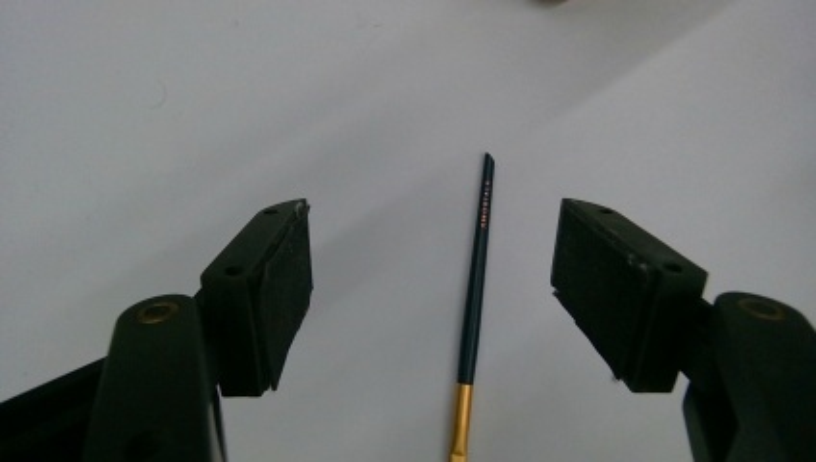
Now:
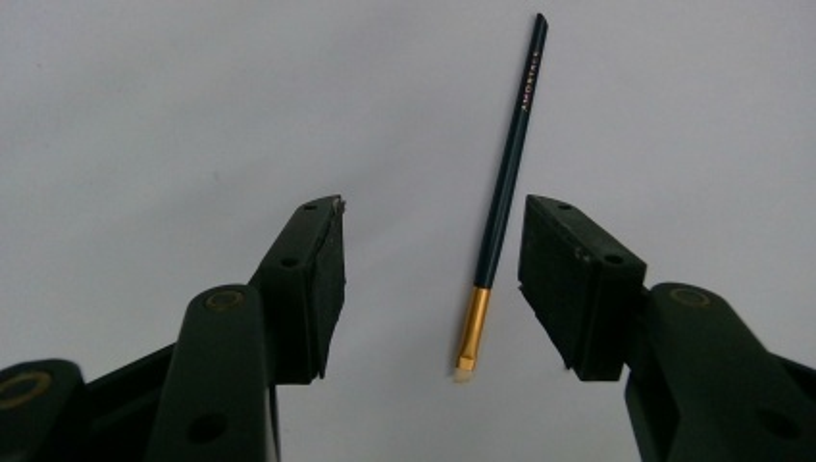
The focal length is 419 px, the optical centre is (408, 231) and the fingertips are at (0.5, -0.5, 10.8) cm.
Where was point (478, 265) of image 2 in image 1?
[459, 362]
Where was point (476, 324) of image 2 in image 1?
[462, 419]
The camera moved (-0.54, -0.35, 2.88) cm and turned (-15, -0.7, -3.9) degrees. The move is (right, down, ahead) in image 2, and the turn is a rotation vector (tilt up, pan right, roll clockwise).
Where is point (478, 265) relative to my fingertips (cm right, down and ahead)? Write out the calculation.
Match in image 1: (459, 362)
Lens distortion: small
With the camera's turn undone = (459, 362) rotated by (15, 0.7, 3.9) degrees = (457, 252)
Shift in x = 457 - 478 = -21 px
Pixels from centre = 457 - 408 = 49 px
Depth = (focal length * move right - pixels from centre * move ahead) / shift = (419 * (-0.54) - 49 * 2.88) / (-21) = (-226.26 - 141.12) / (-21) = -367.38 / (-21) = 17.5 cm
Right of the camera = (x - centre x) * depth / focal length = (478 - 408) * 17.5 / 419 = 2.9 cm
Down from the camera = (y - centre y) * depth / focal length = (265 - 231) * 17.5 / 419 = 1.4 cm
From the fingertips = (right, down, depth) - fingertips = (2.9, 1.4, 17.5) - (0.5, -0.5, 10.8) = (2.4, 1.9, 6.7) cm
Between the fingers? no
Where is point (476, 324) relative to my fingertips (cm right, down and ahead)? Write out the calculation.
Match in image 1: (462, 419)
Lens distortion: small
With the camera's turn undone = (462, 419) rotated by (15, 0.7, 3.9) degrees = (454, 302)
Shift in x = 454 - 476 = -22 px
Pixels from centre = 454 - 408 = 46 px
Depth = (focal length * move right - pixels from centre * move ahead) / shift = (419 * (-0.54) - 46 * 2.88) / (-22) = (-226.26 - 132.48) / (-22) = -358.74 / (-22) = 16.3 cm
Right of the camera = (x - centre x) * depth / focal length = (476 - 408) * 16.3 / 419 = 2.6 cm
Down from the camera = (y - centre y) * depth / focal length = (324 - 231) * 16.3 / 419 = 3.6 cm
From the fingertips = (right, down, depth) - fingertips = (2.6, 3.6, 16.3) - (0.5, -0.5, 10.8) = (2.1, 4.1, 5.5) cm
Between the fingers? no
